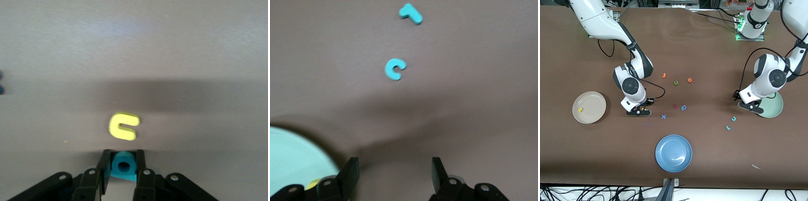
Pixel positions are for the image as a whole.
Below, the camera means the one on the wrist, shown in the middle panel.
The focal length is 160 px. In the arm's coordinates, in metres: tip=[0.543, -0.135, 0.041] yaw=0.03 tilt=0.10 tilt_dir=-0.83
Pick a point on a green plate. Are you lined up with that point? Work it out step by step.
Green plate: at (291, 155)
Where the gripper would land: (395, 143)
Offset right in the image ≈ -0.128 m
Offset up in the image ≈ -0.005 m
Image right, in the arm's axes = (cos(yaw), sin(yaw)) = (cos(0.03), sin(0.03)) = (1.000, 0.030)
Image up, in the arm's axes = (-sin(yaw), cos(yaw)) = (-0.030, 1.000)
Move = offset right × image right + offset up × image up = -0.128 × (1.000, 0.030) + (-0.005) × (-0.030, 1.000) = (-0.128, -0.009) m
Goal = tip + move = (0.543, -0.135) + (-0.128, -0.009) = (0.415, -0.144) m
Length of the move = √((-0.128)² + (-0.009)²) = 0.128 m
Lined up (within 0.02 m)? 0.128 ≥ 0.02, so no
